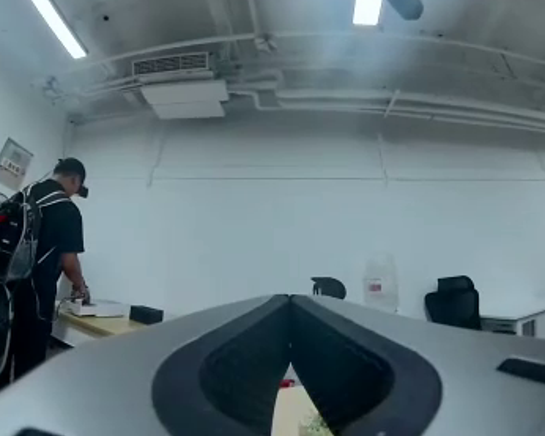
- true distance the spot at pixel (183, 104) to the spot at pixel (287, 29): 4.6 ft.
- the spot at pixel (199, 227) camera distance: 7.8 ft.
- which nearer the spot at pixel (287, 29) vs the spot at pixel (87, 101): The spot at pixel (287, 29).
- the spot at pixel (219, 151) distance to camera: 8.6 ft.
